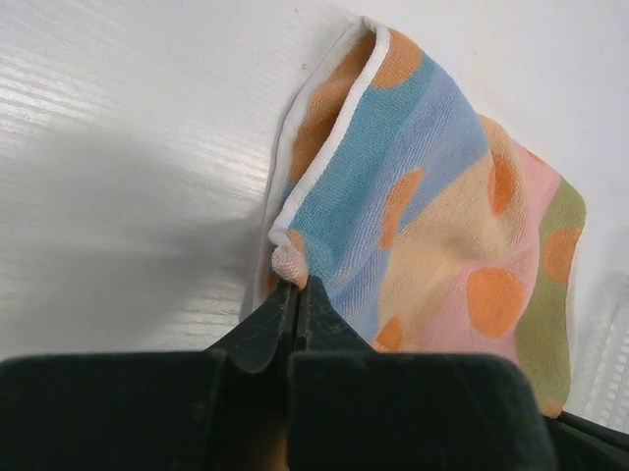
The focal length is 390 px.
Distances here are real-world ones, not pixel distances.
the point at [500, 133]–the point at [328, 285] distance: 145 mm.
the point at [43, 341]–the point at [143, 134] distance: 82 mm.
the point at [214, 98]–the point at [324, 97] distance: 47 mm.
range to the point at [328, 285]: 159 mm.
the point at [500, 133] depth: 222 mm.
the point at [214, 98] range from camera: 151 mm.
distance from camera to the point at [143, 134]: 140 mm.
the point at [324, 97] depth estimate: 167 mm.
